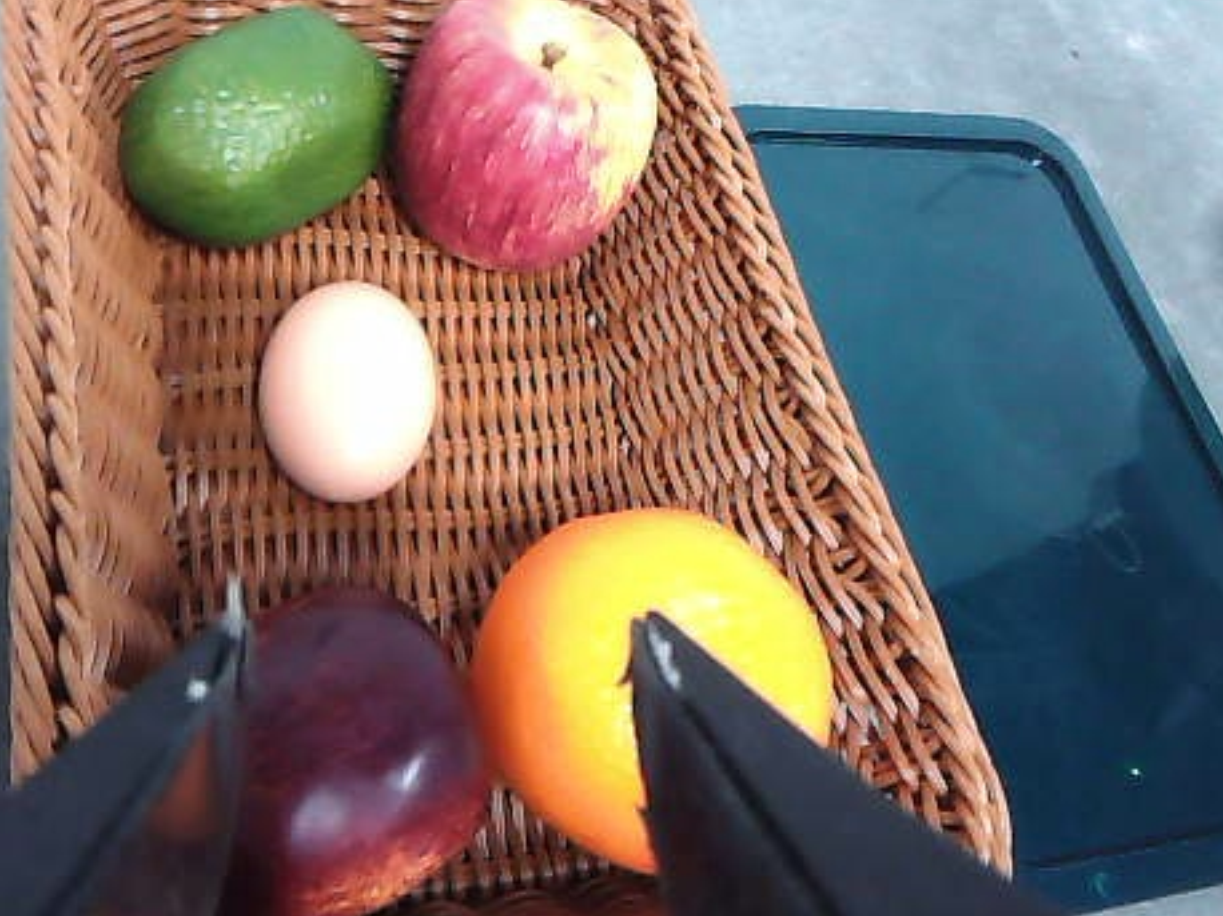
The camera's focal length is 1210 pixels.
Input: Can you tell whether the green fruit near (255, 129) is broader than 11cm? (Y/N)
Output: N
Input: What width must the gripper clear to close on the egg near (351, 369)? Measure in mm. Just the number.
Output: 43
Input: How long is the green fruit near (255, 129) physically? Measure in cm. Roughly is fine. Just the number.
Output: 7
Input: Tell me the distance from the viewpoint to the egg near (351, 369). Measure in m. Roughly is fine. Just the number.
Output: 0.29
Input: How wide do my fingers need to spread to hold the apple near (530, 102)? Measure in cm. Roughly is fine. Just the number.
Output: 7
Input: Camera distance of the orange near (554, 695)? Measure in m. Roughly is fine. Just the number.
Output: 0.25
